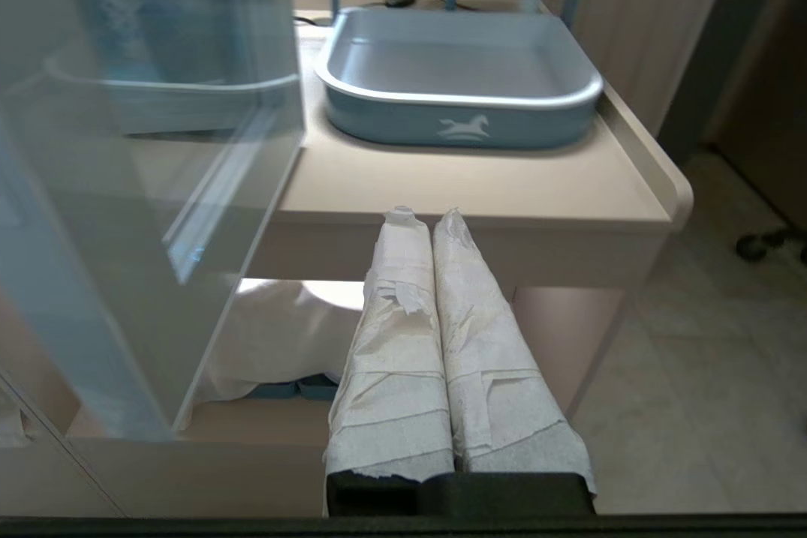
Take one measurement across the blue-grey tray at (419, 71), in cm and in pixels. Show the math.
Physical size ≈ 33.4 cm
Endpoints: (315, 67), (601, 79)
Apparent size = sqrt((601 - 315)^2 + (79 - 67)^2) = 286 px
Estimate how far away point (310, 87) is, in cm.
66.0
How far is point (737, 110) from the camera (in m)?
2.19
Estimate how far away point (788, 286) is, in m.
1.65
